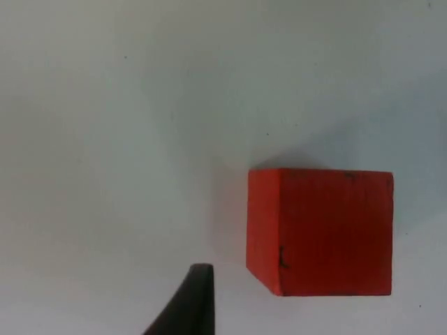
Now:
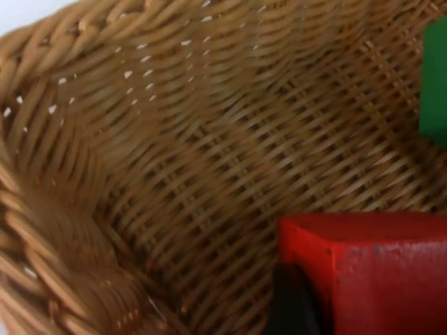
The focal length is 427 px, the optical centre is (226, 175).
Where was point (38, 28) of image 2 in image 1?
out of view
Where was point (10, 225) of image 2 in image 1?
out of view
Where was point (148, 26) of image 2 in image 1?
out of view
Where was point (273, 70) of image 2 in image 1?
out of view
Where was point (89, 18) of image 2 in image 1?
out of view
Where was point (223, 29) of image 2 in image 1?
out of view
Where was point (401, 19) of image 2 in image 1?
out of view
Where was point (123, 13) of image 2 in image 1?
out of view
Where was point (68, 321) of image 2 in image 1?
out of view
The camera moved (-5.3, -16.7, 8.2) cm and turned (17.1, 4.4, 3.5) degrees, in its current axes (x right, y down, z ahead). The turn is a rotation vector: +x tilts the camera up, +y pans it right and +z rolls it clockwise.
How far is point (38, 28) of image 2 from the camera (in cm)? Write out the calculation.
Same point in image 1: out of view, so can't triangulate
Depth by eye ≈ 11.1 cm
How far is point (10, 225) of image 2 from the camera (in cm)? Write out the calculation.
Same point in image 1: out of view, so can't triangulate
Depth by eye ≈ 9.4 cm
